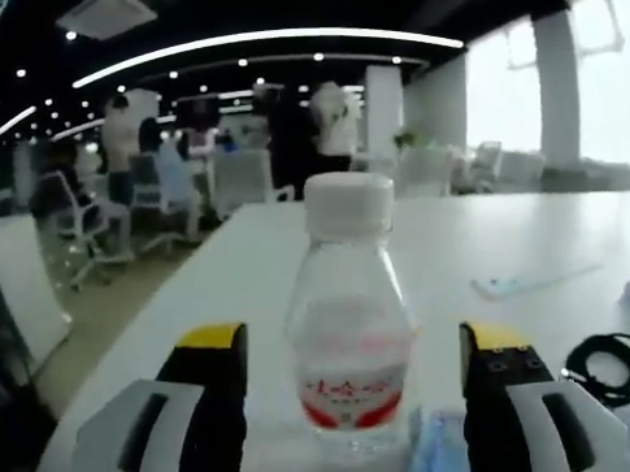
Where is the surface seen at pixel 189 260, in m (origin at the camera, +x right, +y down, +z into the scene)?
(-0.228, 0.048, 0.460)

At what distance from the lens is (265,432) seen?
0.527 ft

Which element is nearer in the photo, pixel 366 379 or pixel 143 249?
pixel 366 379

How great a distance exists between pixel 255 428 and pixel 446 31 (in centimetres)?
499.8

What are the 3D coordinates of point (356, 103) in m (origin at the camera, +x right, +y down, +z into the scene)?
(0.369, -1.239, 2.353)

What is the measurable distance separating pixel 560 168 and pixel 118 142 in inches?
166.78

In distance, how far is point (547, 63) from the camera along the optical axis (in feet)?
5.614

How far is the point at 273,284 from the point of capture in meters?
0.378

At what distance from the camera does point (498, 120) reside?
290.4 cm

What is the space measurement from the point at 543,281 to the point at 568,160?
9.020ft

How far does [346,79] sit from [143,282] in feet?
17.445

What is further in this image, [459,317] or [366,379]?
[459,317]

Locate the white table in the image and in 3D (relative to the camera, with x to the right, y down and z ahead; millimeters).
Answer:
(243, 281), at (-104, 66, 388)

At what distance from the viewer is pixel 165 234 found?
241.1cm

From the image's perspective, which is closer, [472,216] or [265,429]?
[265,429]

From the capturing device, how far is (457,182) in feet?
8.761

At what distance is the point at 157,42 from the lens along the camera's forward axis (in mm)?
2838

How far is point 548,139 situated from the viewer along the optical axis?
2026mm

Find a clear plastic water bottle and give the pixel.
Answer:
[350, 333]
